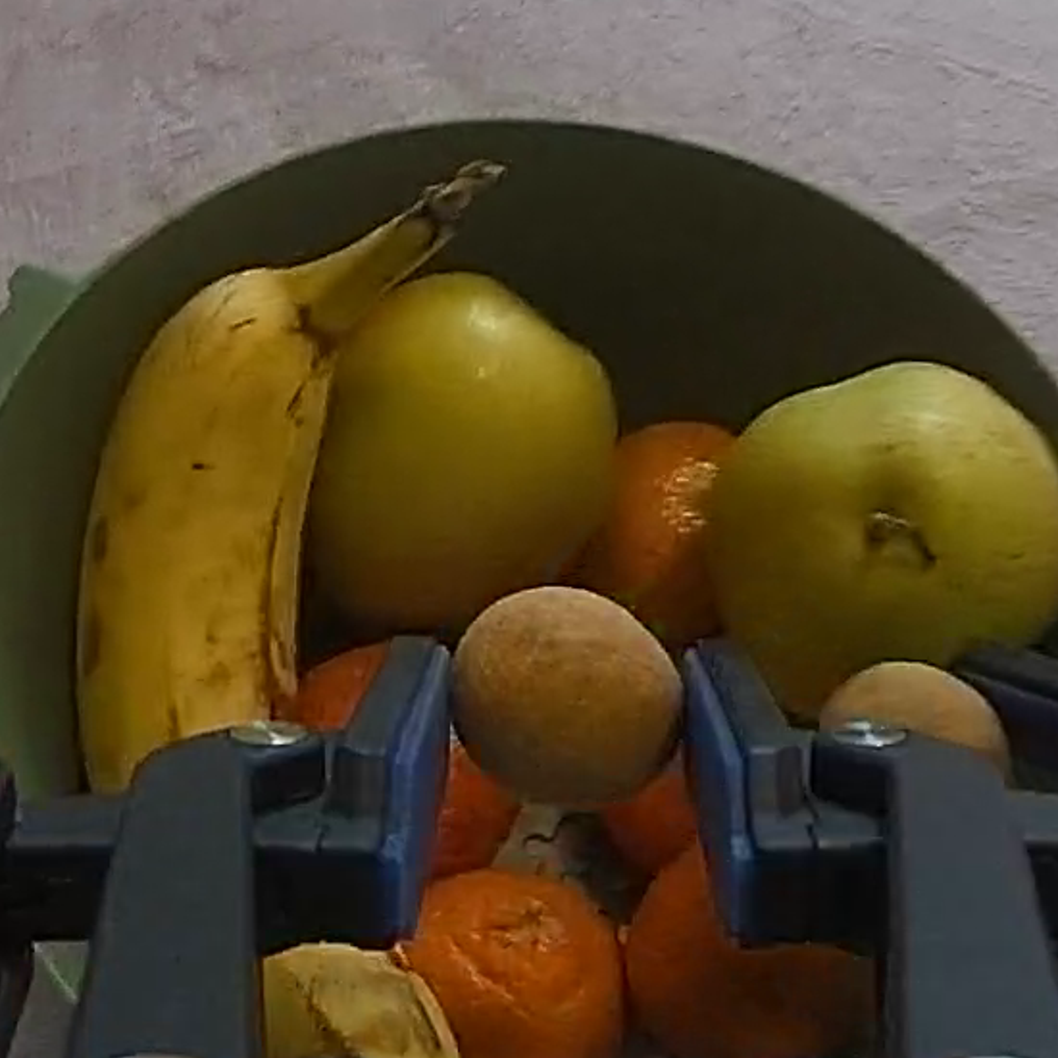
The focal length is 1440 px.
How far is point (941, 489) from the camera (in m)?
0.213
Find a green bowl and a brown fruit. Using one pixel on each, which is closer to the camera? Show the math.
Green bowl: at (728, 289), depth ~ 28.0 cm
Brown fruit: at (568, 697), depth ~ 14.2 cm
Compare the depths: 14.2 < 28.0
Closer: brown fruit
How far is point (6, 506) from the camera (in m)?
0.216
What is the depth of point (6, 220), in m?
0.327
